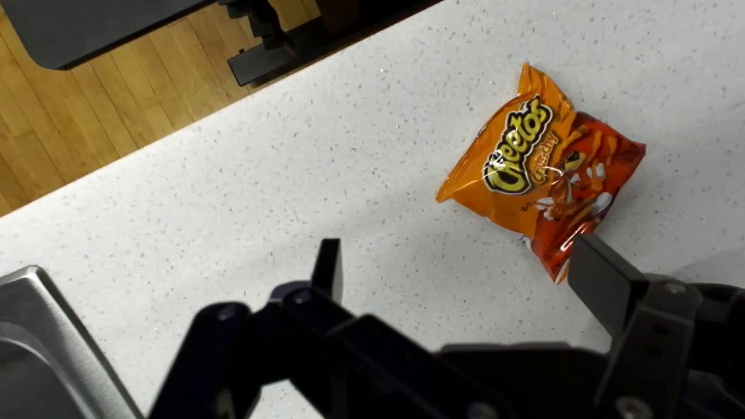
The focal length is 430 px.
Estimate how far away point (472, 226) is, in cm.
33.9
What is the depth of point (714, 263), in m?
0.345
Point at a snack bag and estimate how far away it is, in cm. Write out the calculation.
Pixel: (547, 164)
Endpoints: (481, 131), (604, 215)
Span in the image = sqrt((604 - 481)**2 + (215 - 131)**2) = 149 px
True span ~ 10.0 cm
Depth = focal length * true span / span in the image = 430 * 10.0 / 149 = 28.9 cm
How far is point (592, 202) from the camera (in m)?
0.285
